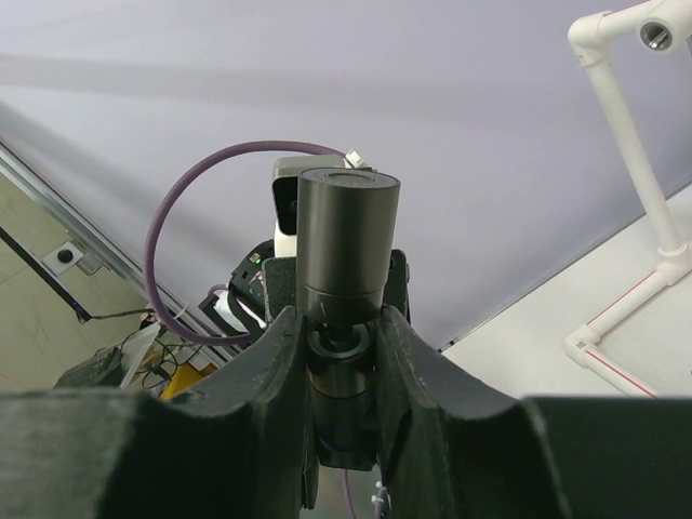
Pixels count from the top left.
Tip to tip, the stubby cylinder at pixel (347, 205) measures about 4.5 centimetres.
